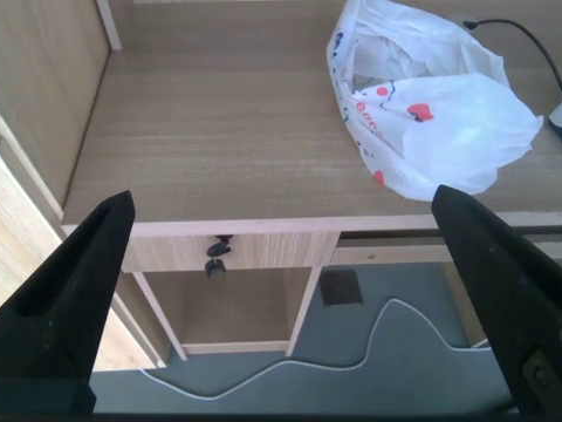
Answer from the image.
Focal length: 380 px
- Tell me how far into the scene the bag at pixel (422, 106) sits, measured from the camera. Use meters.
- Roughly 0.392 m.
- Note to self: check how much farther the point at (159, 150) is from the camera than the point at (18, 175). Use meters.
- Roughly 0.128 m.
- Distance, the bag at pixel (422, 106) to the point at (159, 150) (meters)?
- Roughly 0.297 m.
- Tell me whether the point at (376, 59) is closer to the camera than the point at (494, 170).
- No.
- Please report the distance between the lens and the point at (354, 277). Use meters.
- Roughly 1.175 m.
